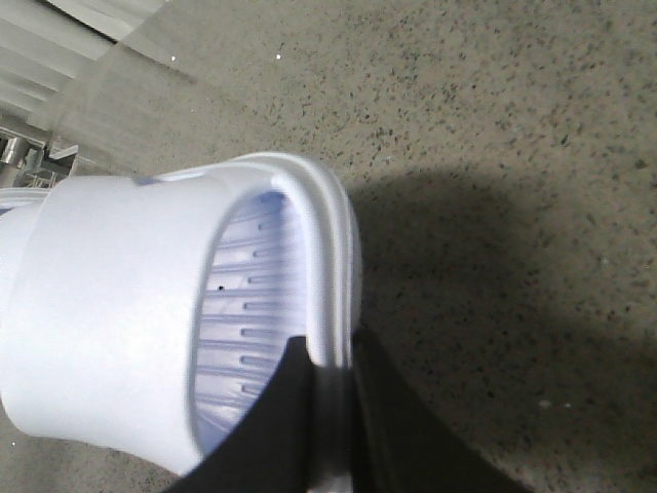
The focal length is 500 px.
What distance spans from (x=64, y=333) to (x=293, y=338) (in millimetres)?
67

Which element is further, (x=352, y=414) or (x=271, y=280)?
(x=271, y=280)

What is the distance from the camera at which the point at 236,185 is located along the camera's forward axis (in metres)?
0.14

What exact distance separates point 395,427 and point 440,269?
13.1 centimetres

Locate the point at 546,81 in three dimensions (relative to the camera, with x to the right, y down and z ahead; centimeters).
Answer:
(8.1, -5.9, 19.2)

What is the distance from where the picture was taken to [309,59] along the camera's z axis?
13.13 inches

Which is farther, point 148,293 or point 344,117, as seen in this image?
point 344,117

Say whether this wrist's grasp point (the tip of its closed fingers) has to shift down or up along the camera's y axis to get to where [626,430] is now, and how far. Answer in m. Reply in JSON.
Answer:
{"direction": "down", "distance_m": 0.021}

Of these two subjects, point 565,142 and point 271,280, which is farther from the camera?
point 565,142

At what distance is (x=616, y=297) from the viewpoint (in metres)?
0.15

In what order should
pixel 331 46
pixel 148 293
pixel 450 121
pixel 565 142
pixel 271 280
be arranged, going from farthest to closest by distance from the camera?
1. pixel 331 46
2. pixel 450 121
3. pixel 565 142
4. pixel 271 280
5. pixel 148 293

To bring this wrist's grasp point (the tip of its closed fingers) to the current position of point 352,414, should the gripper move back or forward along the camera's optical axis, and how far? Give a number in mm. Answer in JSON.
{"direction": "back", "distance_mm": 37}

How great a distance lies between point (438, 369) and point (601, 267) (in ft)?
0.22

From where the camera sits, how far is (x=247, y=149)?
1.179 ft

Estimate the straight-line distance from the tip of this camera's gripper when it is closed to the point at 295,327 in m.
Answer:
0.03

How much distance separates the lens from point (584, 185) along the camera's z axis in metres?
0.17

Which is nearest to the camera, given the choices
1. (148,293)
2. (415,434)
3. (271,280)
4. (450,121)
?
(415,434)

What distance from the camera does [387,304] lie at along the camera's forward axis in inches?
8.49

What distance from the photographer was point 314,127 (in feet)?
0.99

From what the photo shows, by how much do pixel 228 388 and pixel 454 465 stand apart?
0.10 metres

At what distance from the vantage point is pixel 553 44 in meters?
0.20

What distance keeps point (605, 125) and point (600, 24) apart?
0.04 metres

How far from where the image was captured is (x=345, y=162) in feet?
0.88

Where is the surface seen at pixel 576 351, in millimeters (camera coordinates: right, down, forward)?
(74, 35, 154)

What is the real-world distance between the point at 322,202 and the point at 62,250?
0.08m

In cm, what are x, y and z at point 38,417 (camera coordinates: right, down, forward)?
(-8.1, 5.0, 14.0)

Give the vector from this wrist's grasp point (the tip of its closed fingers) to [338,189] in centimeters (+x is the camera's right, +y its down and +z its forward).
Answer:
(0.1, -4.3, 0.4)
